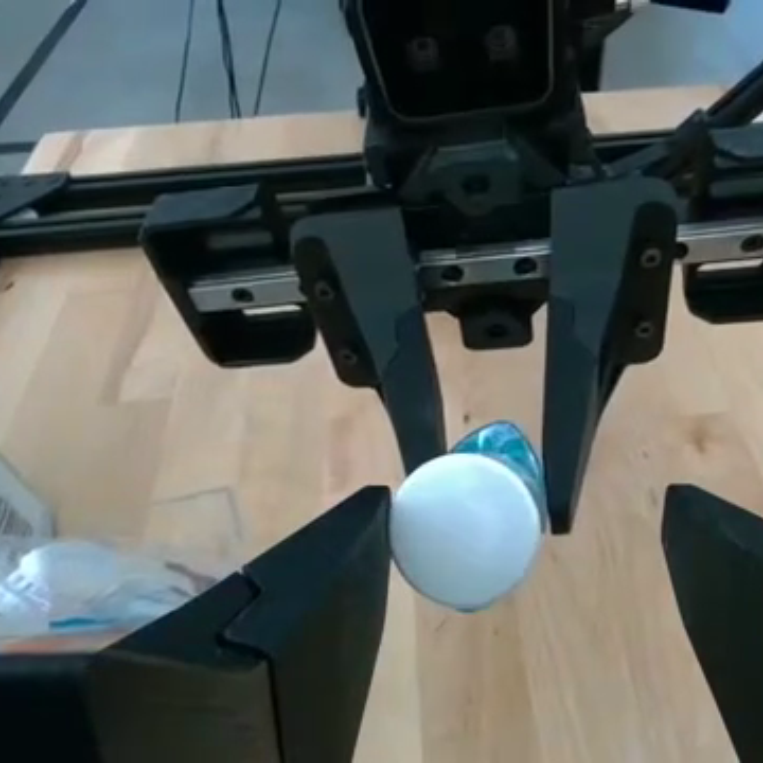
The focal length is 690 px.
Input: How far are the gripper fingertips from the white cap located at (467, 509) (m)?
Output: 0.015 m
